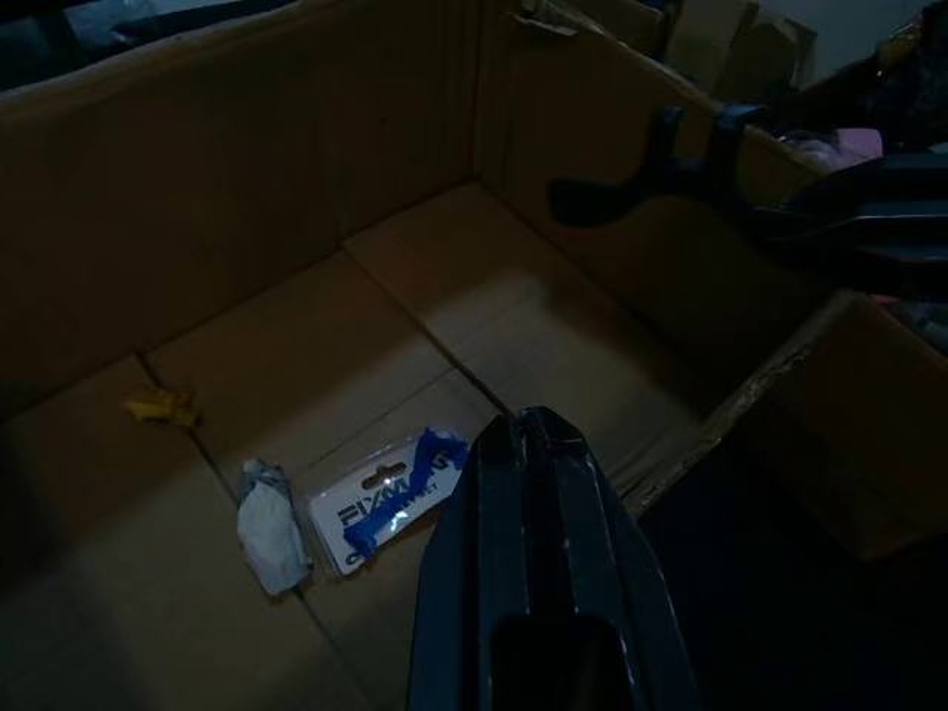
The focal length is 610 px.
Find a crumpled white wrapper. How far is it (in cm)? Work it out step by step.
Location: (270, 525)
Edges: (249, 461), (287, 591)
Apparent size = √((287 − 249)² + (591 − 461)²) = 135 px
Physical size ≈ 7.8 cm
Distance = focal length × physical size / apparent size = 610 × 7.8 / 135 = 35.2 cm
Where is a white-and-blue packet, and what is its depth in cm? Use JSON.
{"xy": [388, 496], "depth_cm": 34.8}
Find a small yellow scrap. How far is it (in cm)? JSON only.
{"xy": [160, 405], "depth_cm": 35.1}
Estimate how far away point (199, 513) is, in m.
0.333
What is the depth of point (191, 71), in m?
0.296
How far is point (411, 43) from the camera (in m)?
0.371
